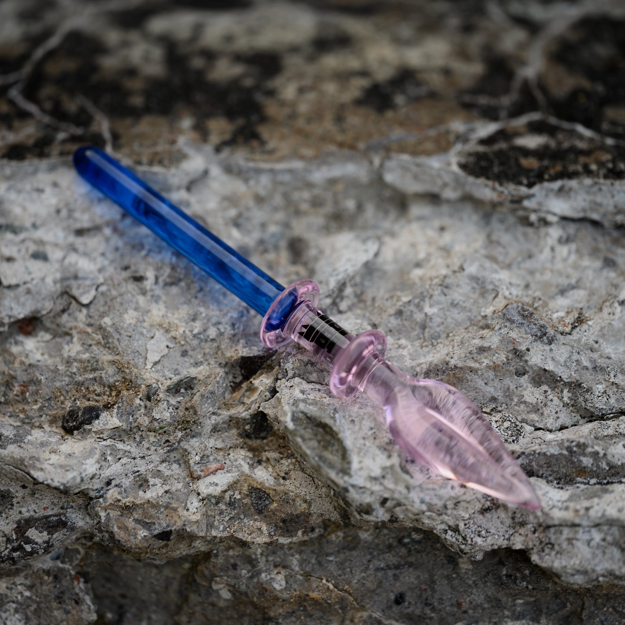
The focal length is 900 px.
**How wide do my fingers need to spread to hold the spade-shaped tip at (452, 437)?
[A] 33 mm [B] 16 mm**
B

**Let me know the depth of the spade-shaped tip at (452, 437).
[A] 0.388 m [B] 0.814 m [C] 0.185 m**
C

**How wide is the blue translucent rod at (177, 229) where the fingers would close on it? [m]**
0.008 m

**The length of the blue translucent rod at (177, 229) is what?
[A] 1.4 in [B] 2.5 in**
B

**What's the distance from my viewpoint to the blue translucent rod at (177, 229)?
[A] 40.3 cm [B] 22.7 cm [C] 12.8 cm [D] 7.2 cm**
B

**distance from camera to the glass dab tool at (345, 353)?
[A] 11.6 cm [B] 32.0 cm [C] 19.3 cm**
C

